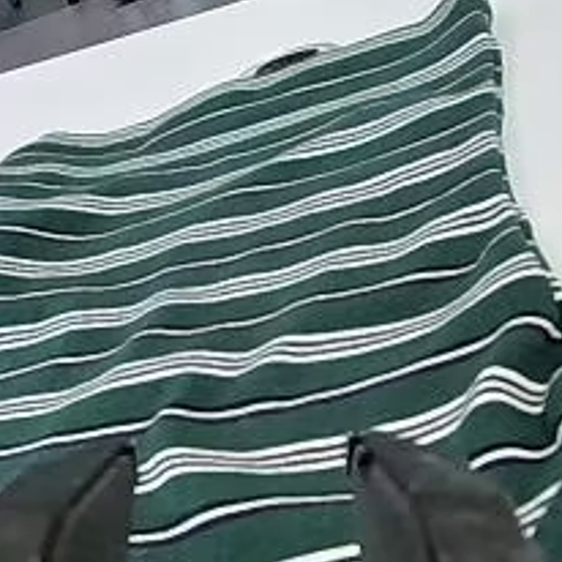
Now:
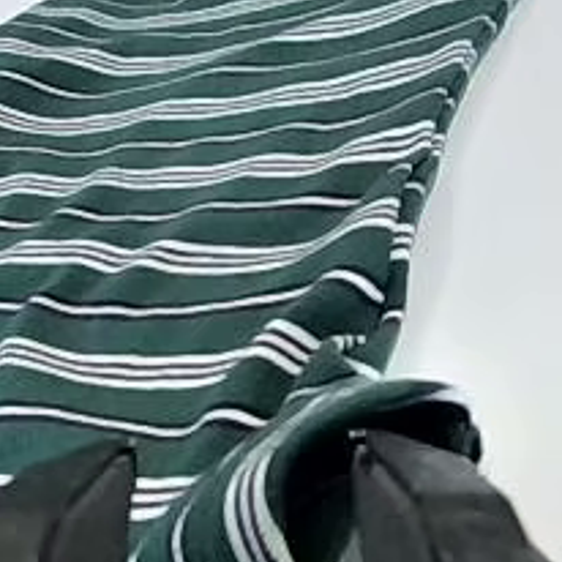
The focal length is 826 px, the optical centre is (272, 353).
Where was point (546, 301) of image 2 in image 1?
hidden
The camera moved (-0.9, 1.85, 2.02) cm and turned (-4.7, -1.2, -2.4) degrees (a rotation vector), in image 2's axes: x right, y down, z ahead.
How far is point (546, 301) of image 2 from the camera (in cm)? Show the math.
In image 1: hidden, so can't triangulate
Depth ~ 17.2 cm
